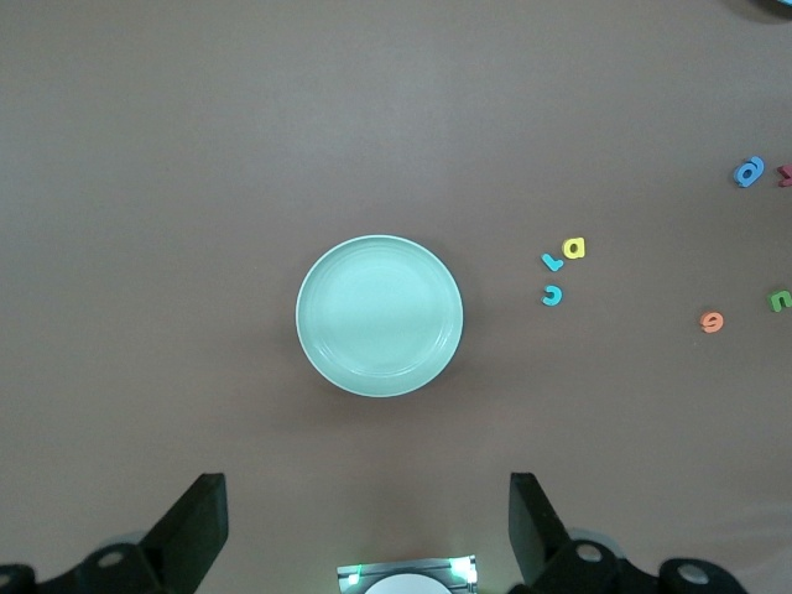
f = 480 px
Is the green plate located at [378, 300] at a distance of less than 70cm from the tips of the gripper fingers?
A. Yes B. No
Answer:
A.
